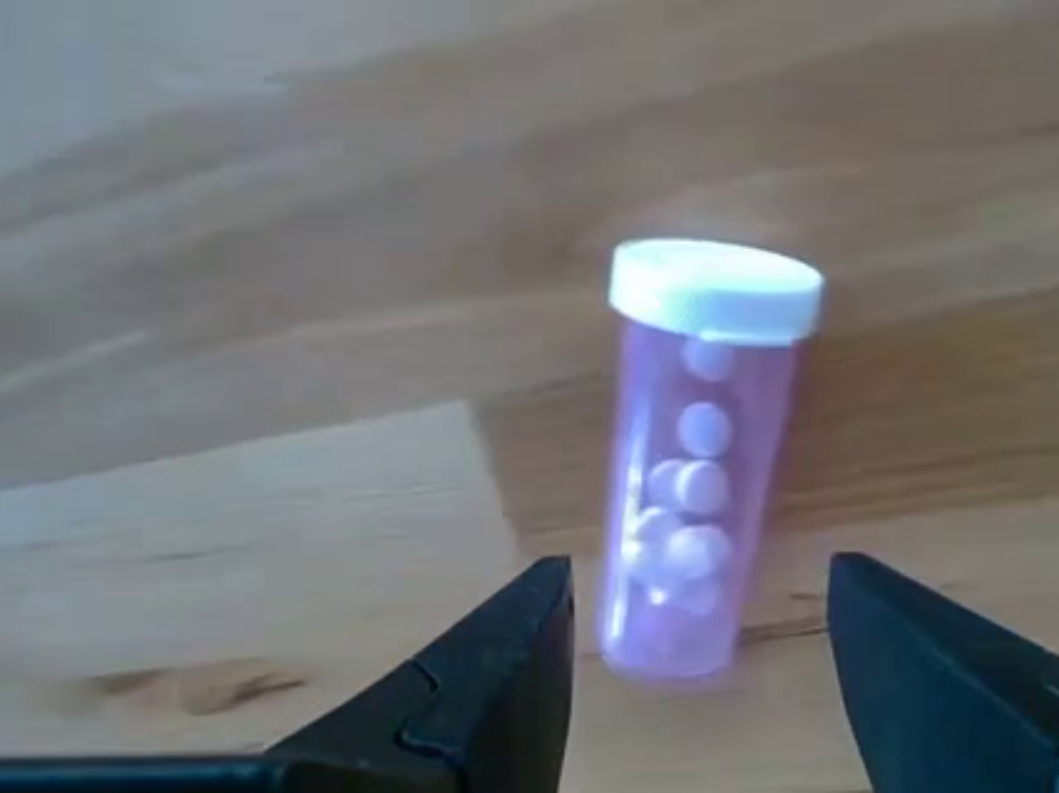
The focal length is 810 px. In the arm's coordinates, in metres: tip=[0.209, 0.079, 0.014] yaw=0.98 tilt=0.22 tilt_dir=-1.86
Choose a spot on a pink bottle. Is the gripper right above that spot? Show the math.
Pink bottle: pixel (682, 508)
Spot straight below the gripper: (727, 532)
Offset right in the image ≈ -0.006 m
Offset up in the image ≈ 0.004 m
Image right, in the arm's axes = (cos(yaw), sin(yaw)) = (cos(0.98), sin(0.98)) = (0.557, 0.830)
Image up, in the arm's axes = (-sin(yaw), cos(yaw)) = (-0.830, 0.557)
Move = offset right × image right + offset up × image up = -0.006 × (0.557, 0.830) + 0.004 × (-0.830, 0.557) = (-0.007, -0.003) m
Target = tip + move = (0.209, 0.079) + (-0.007, -0.003) = (0.202, 0.076) m
Distance to move = √((-0.007)² + (-0.003)²) = 0.008 m
Lined up (within 0.02 m)? 0.008 < 0.02, so yes
